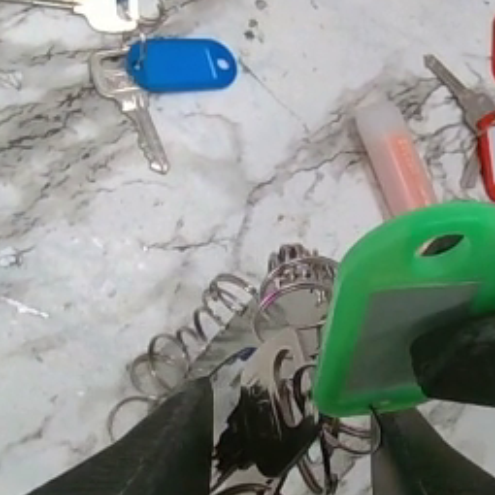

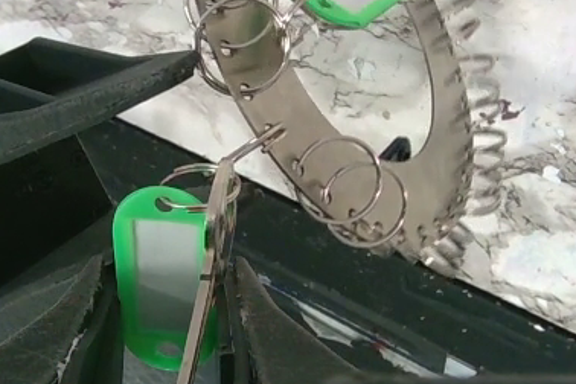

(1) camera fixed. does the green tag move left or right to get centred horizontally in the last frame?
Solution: Right.
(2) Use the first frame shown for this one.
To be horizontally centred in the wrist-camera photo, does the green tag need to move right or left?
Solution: Left.
